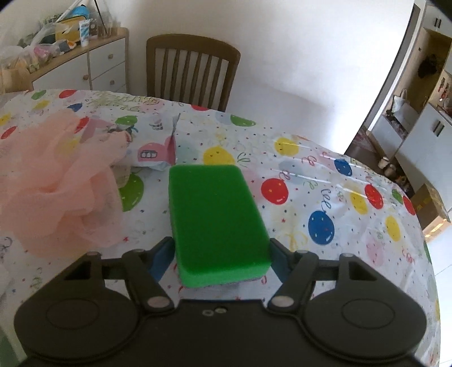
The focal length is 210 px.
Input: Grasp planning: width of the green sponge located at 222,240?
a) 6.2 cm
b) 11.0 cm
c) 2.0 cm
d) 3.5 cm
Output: a)
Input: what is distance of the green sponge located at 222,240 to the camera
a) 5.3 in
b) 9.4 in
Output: a)
